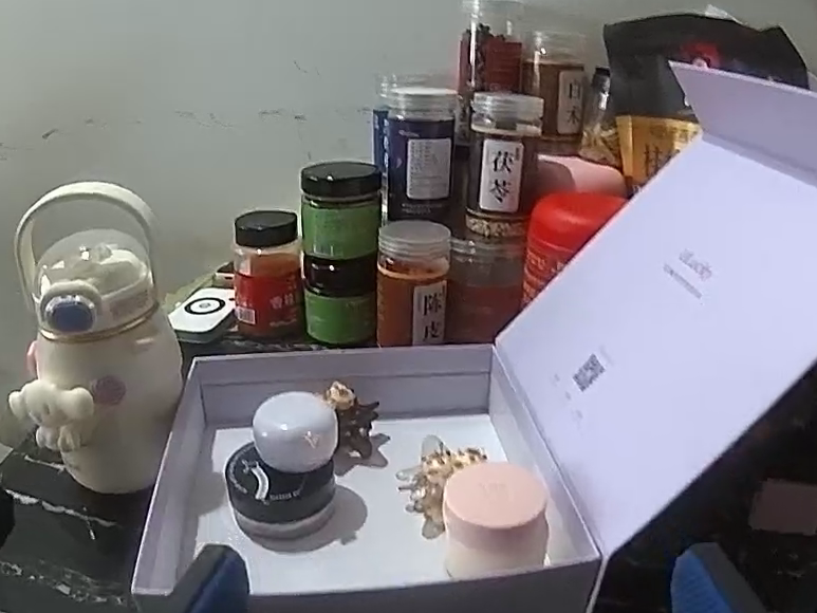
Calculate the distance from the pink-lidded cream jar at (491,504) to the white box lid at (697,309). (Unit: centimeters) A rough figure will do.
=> 15 cm
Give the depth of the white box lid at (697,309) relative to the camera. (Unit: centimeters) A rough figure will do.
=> 34 cm
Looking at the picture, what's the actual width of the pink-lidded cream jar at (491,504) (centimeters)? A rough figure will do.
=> 5 cm
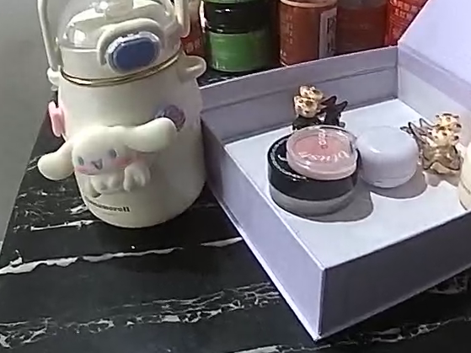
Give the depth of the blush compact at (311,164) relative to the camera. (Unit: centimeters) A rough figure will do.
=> 35 cm
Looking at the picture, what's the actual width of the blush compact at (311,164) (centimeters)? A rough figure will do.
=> 6 cm
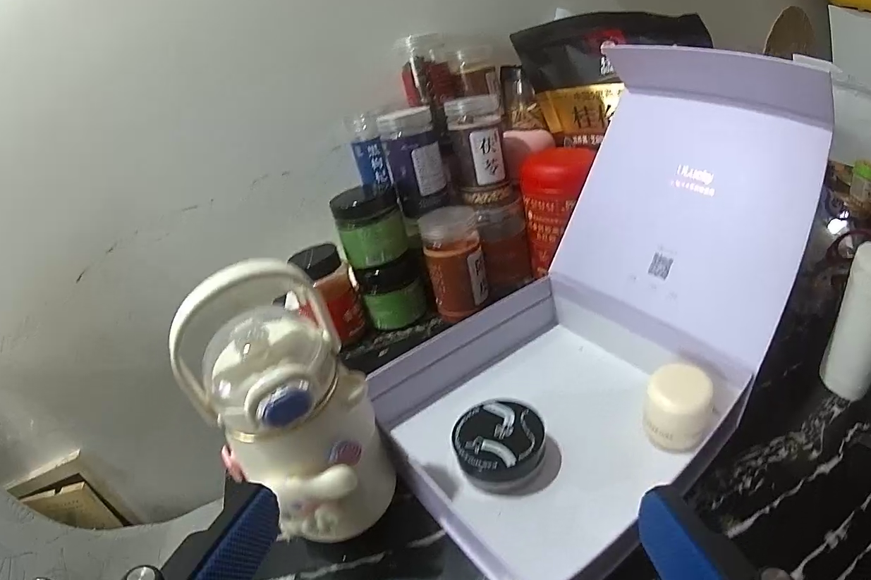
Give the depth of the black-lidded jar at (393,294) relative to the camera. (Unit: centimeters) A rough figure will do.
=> 47 cm
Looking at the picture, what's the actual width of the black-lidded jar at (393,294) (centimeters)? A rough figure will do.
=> 7 cm
